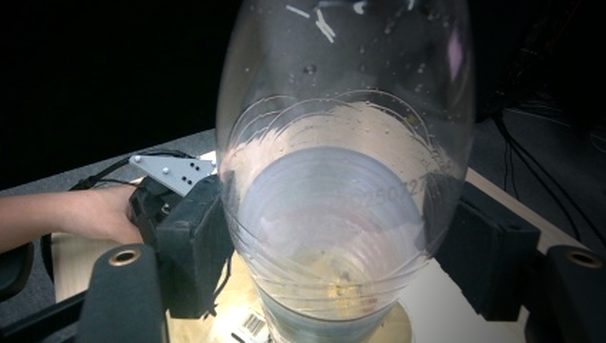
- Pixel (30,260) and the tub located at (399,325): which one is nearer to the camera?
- Pretty sure it's the tub located at (399,325).
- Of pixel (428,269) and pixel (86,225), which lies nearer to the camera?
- Pixel (86,225).
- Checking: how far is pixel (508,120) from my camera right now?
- Pixel (508,120) sits about 171.2 cm away.
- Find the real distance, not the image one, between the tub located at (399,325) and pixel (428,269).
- Approximately 20.5 cm.
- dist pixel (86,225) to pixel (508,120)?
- Straight line: 197.6 cm.
